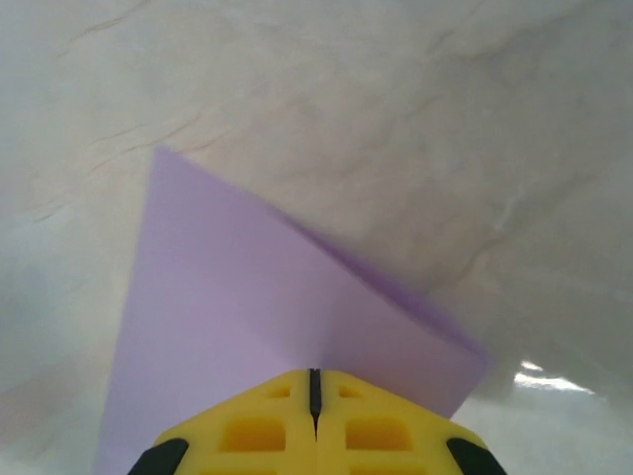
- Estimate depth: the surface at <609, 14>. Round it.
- Somewhere near 7 cm.
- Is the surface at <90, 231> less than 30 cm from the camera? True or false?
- true
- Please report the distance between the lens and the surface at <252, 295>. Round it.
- Close to 11 cm.
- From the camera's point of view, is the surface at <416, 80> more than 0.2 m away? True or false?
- false
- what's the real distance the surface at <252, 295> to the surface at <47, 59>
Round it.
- approx 9 cm
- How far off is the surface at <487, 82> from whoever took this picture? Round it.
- The depth is 7 cm.
